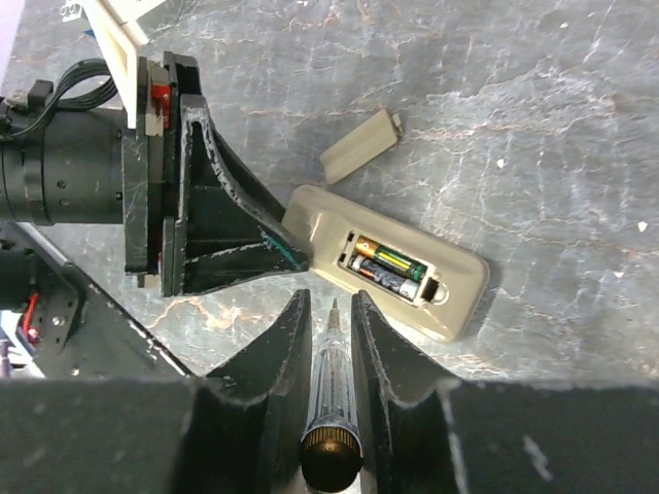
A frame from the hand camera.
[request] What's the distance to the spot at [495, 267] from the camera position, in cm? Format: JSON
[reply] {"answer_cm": 23.3}
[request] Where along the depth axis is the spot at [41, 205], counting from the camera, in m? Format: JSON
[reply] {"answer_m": 0.196}
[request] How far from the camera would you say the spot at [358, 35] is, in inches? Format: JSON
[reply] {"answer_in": 11.4}
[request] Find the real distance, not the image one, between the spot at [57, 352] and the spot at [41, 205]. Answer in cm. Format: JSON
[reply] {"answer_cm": 30.9}
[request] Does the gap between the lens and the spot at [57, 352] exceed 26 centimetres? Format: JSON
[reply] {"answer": true}
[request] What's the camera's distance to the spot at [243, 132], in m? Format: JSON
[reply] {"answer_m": 0.339}
